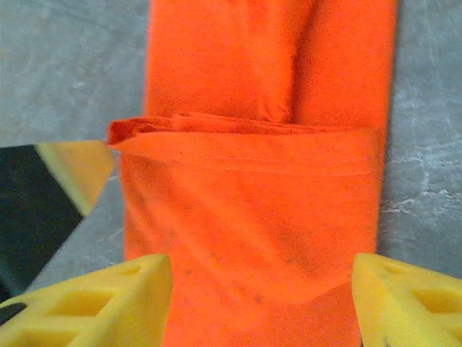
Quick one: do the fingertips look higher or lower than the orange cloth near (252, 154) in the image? In the image, the fingertips appear lower than the orange cloth near (252, 154).
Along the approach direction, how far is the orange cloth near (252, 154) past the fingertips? 78 millimetres in the pointing direction.
